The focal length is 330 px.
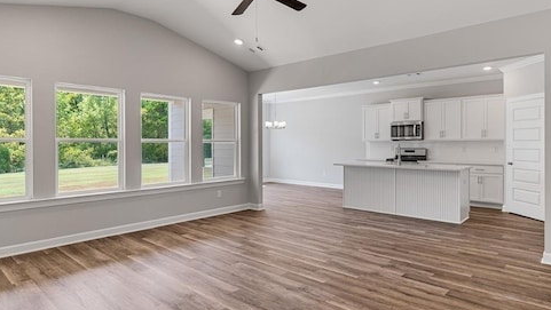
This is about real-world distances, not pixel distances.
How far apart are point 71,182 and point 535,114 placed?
7.56m

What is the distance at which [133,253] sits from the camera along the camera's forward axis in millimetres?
4249

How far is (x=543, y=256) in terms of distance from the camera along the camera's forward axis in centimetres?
366

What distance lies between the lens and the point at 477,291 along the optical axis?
298 centimetres

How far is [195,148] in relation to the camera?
6.16 m

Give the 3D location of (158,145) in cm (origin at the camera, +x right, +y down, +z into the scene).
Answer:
(-198, -16, 577)

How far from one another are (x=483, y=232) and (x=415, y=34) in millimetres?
3087

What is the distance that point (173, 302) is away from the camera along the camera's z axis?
2913 mm

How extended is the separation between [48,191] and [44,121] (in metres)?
0.92

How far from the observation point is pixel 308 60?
5857mm

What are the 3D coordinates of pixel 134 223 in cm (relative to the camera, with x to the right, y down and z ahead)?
(-221, 108, 536)

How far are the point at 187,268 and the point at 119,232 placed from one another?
2.02 meters

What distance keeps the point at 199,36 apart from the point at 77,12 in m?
1.79

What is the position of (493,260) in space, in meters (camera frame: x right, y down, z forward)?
(2.50, 1.21, 3.76)

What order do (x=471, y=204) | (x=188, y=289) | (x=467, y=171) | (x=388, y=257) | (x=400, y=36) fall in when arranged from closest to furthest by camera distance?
1. (x=188, y=289)
2. (x=388, y=257)
3. (x=400, y=36)
4. (x=467, y=171)
5. (x=471, y=204)

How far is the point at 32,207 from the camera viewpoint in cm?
441

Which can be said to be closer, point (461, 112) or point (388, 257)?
point (388, 257)

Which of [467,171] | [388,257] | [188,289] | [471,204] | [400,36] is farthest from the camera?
[471,204]

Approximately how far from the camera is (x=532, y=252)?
4007 millimetres

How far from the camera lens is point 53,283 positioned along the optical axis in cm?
336

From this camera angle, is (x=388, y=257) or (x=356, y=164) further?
(x=356, y=164)

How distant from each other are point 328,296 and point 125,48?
4.57 m

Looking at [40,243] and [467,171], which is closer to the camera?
[40,243]
